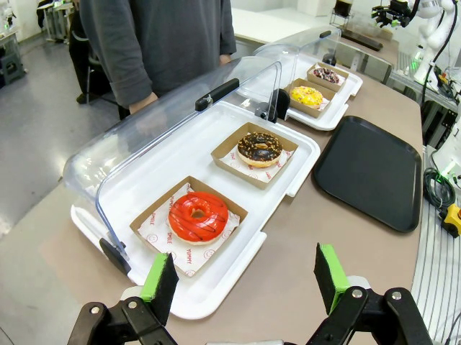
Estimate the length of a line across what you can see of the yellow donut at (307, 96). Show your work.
True size ≈ 9.4 cm
Opposite edges: (291, 90), (322, 101)
Size in the image = √((322 - 291)² + (101 - 90)²) = 33 px
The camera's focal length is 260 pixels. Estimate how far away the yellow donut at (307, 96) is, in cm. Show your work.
Depth = focal length · true size / size in the image = 260 · 9.4 / 33 = 74.1 cm
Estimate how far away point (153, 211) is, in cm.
42.4
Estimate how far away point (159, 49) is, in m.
0.582
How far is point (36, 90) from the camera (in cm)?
231.1
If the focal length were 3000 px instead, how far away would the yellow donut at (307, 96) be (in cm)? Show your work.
Depth = focal length · true size / size in the image = 3000 · 9.4 / 33 = 854.5 cm
